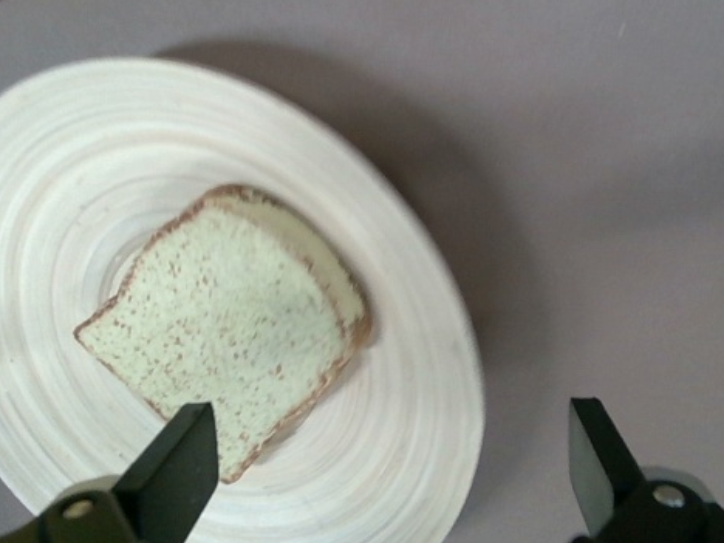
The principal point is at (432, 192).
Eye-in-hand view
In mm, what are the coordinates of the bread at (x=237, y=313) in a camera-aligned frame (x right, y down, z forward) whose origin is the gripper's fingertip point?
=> (-81, -3, 116)
